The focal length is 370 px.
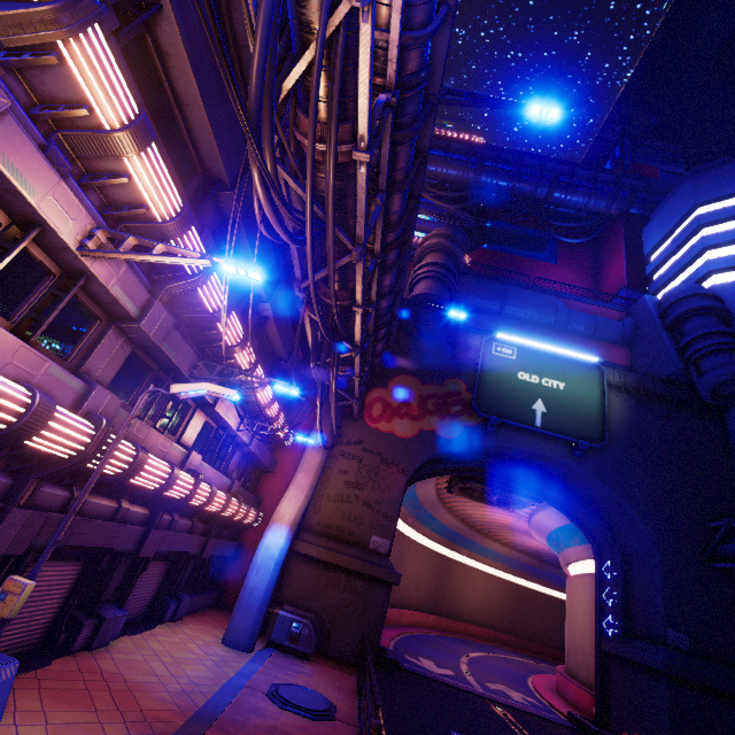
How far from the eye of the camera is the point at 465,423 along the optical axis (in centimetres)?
2156

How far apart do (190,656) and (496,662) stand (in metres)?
31.8

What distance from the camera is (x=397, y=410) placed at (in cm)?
2178

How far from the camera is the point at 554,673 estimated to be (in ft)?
122

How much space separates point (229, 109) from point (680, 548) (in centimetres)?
2691

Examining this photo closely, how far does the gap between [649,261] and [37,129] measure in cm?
4480

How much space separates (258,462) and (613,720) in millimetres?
21871

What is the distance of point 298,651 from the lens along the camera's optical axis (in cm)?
1463

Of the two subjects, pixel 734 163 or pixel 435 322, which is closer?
pixel 435 322

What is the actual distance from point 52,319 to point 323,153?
597 cm

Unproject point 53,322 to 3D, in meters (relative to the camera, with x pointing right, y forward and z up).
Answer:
(-6.05, 7.07, 0.87)

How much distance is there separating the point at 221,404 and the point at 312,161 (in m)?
9.30

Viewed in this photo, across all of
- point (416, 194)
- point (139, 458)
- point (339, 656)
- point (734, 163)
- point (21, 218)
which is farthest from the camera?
point (734, 163)

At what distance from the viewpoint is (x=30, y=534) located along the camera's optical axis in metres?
6.83

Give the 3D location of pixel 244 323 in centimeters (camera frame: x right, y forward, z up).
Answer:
(-448, 1334, 160)

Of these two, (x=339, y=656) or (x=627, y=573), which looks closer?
(x=339, y=656)

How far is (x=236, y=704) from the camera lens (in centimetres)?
918

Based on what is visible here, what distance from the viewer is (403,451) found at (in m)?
20.6

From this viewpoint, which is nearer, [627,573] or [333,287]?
[333,287]

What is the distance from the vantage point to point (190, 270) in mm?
8969

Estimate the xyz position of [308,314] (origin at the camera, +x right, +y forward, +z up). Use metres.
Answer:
(-2.08, 12.95, 1.88)

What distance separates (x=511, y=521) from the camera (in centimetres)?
3819

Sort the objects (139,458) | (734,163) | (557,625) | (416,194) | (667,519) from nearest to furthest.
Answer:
(139,458) < (416,194) < (667,519) < (734,163) < (557,625)
